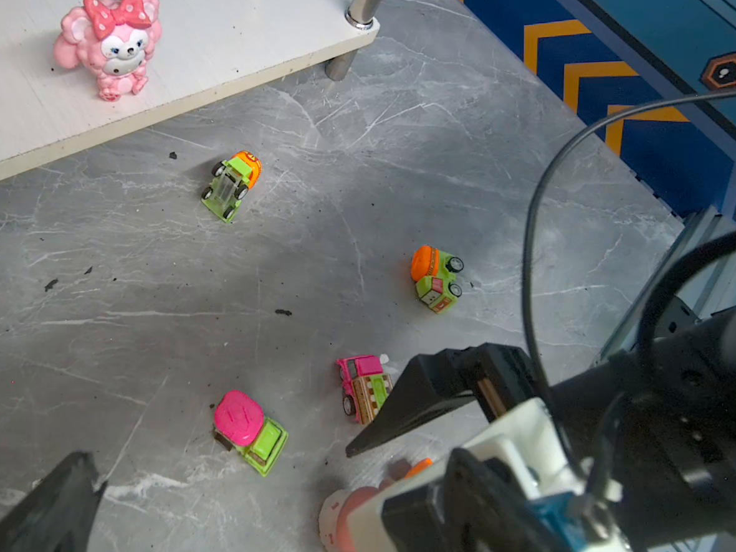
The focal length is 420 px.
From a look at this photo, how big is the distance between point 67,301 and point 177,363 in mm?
87

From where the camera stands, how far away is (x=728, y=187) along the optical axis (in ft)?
2.17

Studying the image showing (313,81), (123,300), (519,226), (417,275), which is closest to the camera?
(123,300)

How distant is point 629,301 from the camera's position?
0.52m

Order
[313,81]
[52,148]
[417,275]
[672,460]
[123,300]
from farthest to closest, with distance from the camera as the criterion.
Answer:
[313,81]
[417,275]
[123,300]
[52,148]
[672,460]

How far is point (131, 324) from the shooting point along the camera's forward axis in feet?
0.89

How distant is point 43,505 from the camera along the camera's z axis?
6.7 cm

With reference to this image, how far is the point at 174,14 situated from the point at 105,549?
36.2 cm

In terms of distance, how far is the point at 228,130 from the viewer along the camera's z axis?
369mm

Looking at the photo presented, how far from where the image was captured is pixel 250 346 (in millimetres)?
308

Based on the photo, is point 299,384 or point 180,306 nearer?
point 180,306

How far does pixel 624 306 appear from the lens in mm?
516

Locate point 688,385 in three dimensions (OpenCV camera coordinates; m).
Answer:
(0.106, 0.034, 0.179)

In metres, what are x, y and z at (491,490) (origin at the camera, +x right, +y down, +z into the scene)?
(0.021, 0.037, 0.091)

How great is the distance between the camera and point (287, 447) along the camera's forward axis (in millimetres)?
296

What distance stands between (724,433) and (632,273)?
41.4 cm

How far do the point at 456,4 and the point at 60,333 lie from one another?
65.9 centimetres

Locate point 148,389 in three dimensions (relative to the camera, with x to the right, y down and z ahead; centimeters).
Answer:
(-14.8, 7.2, 26.3)

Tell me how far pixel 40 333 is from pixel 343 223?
0.842 feet

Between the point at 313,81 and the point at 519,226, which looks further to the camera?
the point at 519,226

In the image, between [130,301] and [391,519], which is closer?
[391,519]

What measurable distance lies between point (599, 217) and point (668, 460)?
43.9 cm

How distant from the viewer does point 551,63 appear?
0.70m
